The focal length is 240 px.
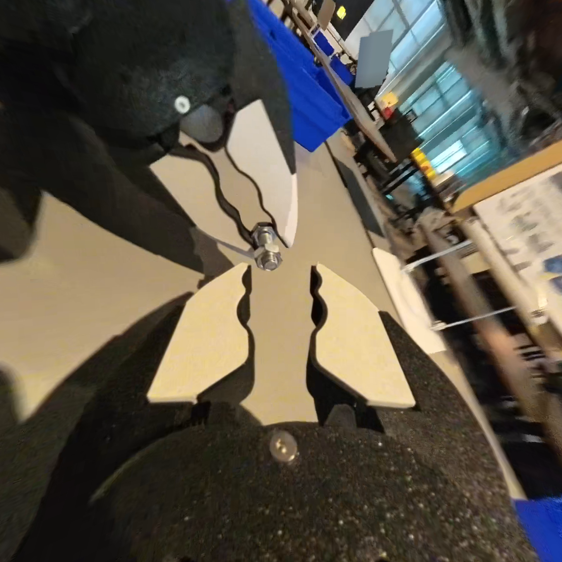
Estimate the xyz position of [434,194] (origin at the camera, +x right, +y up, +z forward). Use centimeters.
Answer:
(245.8, 138.7, 378.2)

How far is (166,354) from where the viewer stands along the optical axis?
2.83 inches

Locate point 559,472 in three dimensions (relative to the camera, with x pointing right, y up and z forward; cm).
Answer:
(128.6, -88.3, 108.8)

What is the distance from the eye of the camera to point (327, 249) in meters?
0.370

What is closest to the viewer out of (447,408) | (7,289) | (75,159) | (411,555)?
(411,555)

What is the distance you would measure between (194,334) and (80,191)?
0.168 metres

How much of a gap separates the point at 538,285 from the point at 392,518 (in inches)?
21.39

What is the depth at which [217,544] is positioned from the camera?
3.7 centimetres

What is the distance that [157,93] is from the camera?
104 millimetres

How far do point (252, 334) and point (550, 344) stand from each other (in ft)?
1.600

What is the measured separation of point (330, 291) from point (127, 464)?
81mm

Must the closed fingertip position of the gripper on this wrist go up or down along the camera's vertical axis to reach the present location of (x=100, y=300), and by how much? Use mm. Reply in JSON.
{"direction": "down", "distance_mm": 23}

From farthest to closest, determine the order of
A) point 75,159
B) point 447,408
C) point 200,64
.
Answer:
1. point 75,159
2. point 200,64
3. point 447,408

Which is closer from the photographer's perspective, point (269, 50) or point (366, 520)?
point (366, 520)

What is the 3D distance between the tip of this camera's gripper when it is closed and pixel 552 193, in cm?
55.5

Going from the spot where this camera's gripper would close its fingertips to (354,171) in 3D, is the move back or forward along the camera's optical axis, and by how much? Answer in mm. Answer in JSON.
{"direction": "forward", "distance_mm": 576}

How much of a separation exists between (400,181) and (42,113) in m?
5.265

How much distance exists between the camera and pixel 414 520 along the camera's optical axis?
0.040 metres

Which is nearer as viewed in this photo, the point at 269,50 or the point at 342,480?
the point at 342,480

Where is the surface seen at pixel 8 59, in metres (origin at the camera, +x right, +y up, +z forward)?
(-0.186, 0.152, 0.162)

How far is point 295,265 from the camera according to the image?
29.6 centimetres

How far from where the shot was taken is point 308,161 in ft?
1.635

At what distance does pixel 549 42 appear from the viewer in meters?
3.847

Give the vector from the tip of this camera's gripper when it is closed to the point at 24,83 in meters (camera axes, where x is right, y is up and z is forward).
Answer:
(-0.193, 0.138, 0.035)

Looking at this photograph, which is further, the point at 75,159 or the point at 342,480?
the point at 75,159

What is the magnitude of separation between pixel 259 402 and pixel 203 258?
129mm

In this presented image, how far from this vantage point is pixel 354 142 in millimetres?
4639
